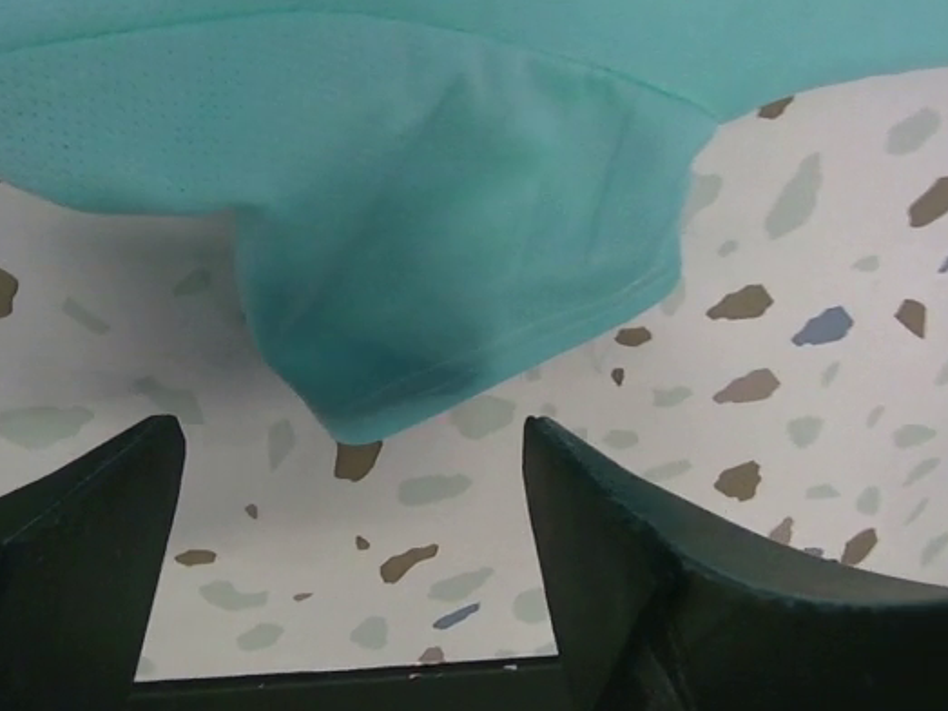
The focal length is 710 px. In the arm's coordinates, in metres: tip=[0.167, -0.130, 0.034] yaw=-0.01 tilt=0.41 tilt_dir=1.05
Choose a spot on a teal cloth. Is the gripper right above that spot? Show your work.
Teal cloth: pixel (446, 86)
Going straight down, the gripper lands at: (337, 387)
Gap right in the picture: about 0.022 m
Gap up in the picture: about 0.067 m
Picture right, in the arm's axes = (cos(yaw), sin(yaw)) = (cos(-0.01), sin(-0.01)) = (1.000, -0.010)
Picture up, in the arm's axes = (-sin(yaw), cos(yaw)) = (0.010, 1.000)
Move = gap right * picture right + gap up * picture up = 0.022 * (1.000, -0.010) + 0.067 * (0.010, 1.000) = (0.023, 0.067) m
Target = tip + move = (0.167, -0.130) + (0.023, 0.067) = (0.190, -0.063) m
Length of the move = sqrt(0.023^2 + 0.067^2) = 0.071 m
Lined up (within 0.02 m)? 0.071 >= 0.02, so no
